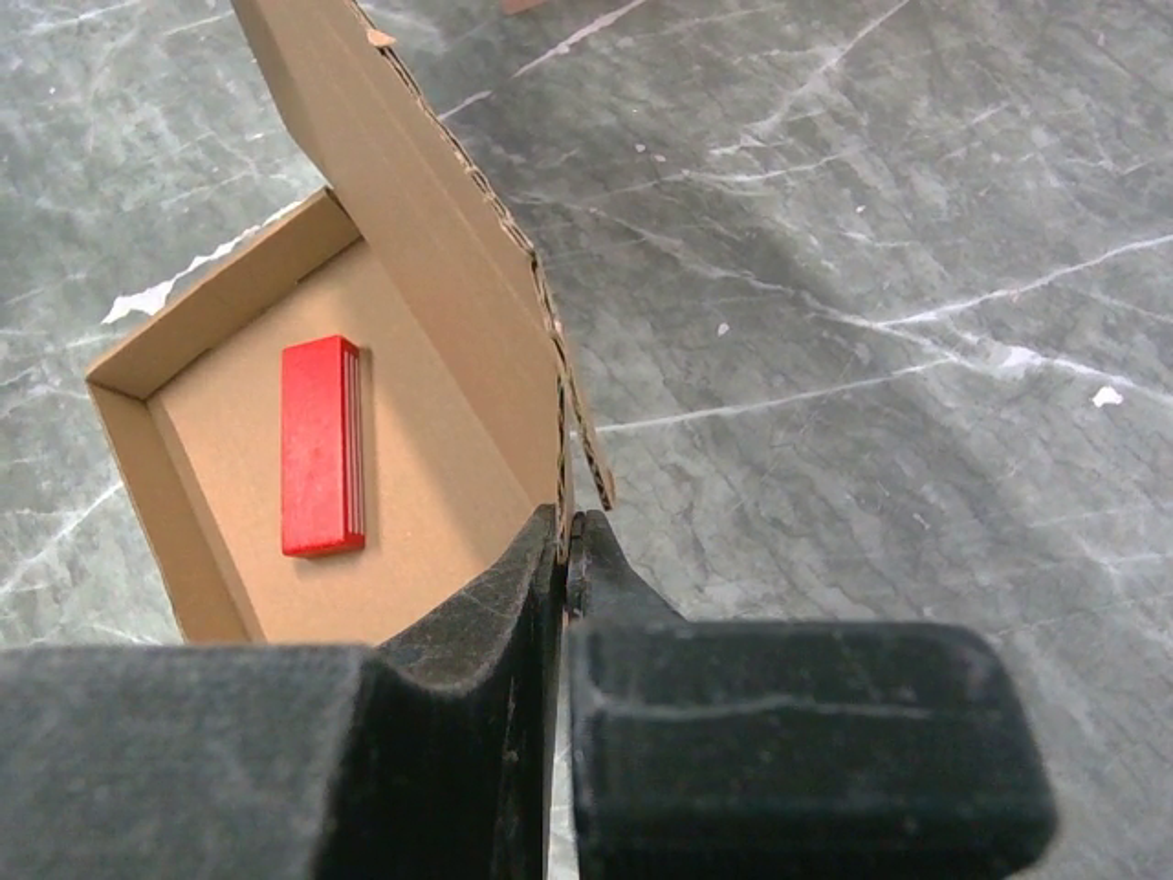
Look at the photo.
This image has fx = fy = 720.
What's your best estimate of how long the small red block is, in inches? No need to be exact. Answer in a sentence.
=> Tip to tip, the small red block measures about 3 inches.
If I'm looking through this camera, how far away is the small red block, in inches? No need to be exact. Answer in a sentence.
=> The distance from the camera to the small red block comes out to 11 inches.
Can the hand, opened 0.5 inches, get around the small red block? True or false?
=> false
